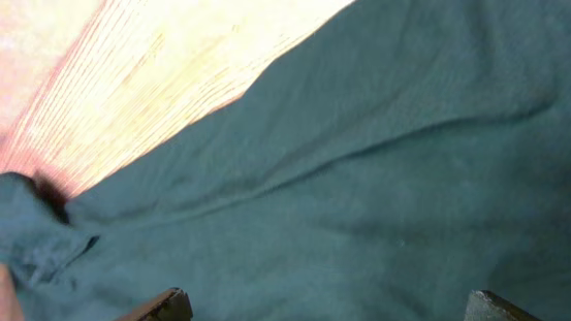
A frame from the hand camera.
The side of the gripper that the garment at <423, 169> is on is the right.
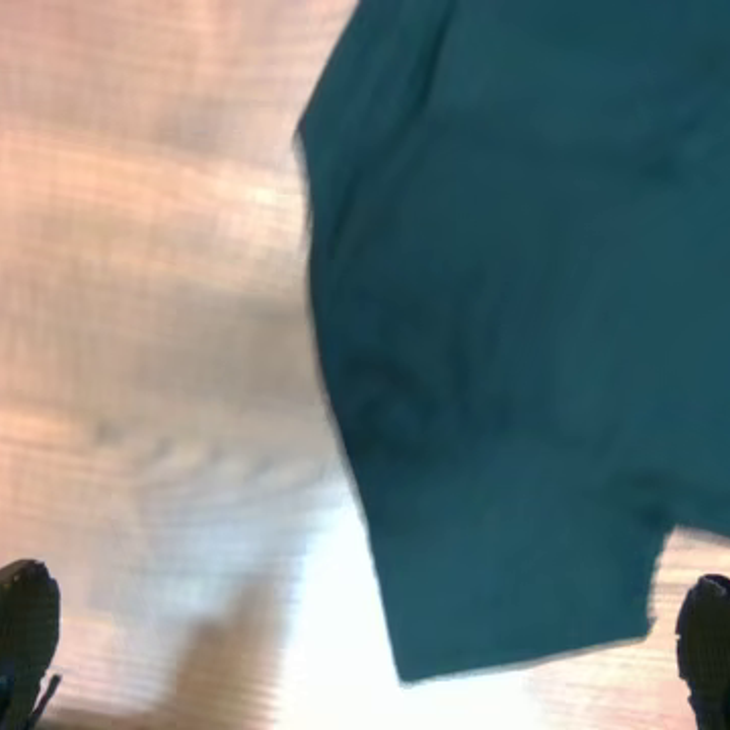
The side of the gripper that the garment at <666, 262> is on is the right.
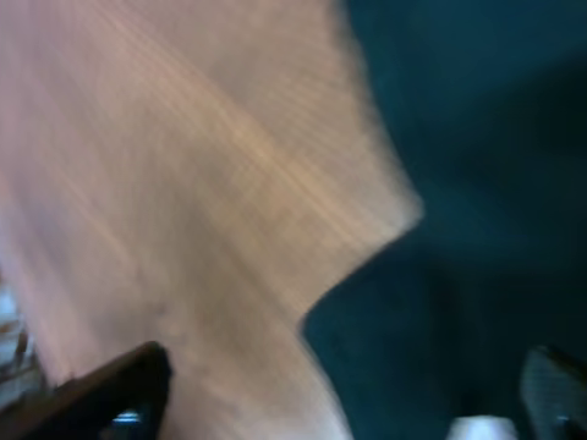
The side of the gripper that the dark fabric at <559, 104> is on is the right.
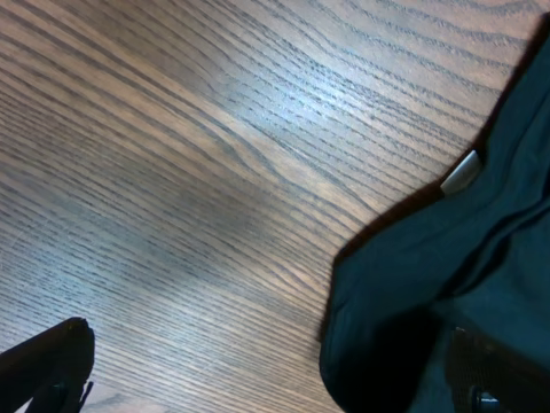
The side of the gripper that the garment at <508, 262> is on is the right.
